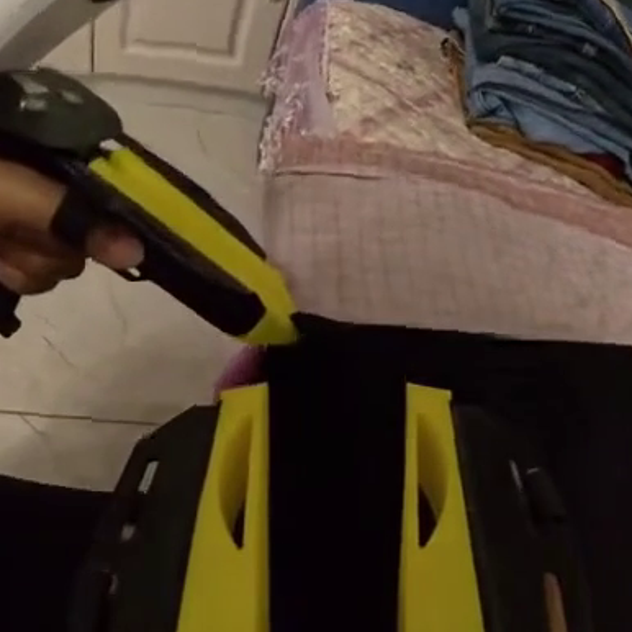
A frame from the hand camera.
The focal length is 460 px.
**Question:** Where along the depth axis is the spot at pixel <136, 81>, counting from the camera?
**Answer:** I'd estimate 137.0cm.

**Question:** I'd like the distance from the camera to the spot at pixel <460, 343>.
**Answer:** Estimated at 38.1cm.

**Question:** Camera distance of the spot at pixel <488, 205>?
**Answer:** 52.8cm from the camera.

**Question:** Please tell me the depth of the spot at pixel <41, 406> as seen from the camera.
**Answer:** Estimated at 83.1cm.

**Question:** In this picture, how far from the camera is the spot at pixel <182, 51>?
**Answer:** It's 130.0cm away.

**Question:** depth from camera for the spot at pixel <71, 514>
**Answer:** Somewhere near 26.8cm.

**Question:** Could you check if the spot at pixel <230, 141> is closer to the camera than 300cm? (yes/no)
**Answer:** Yes

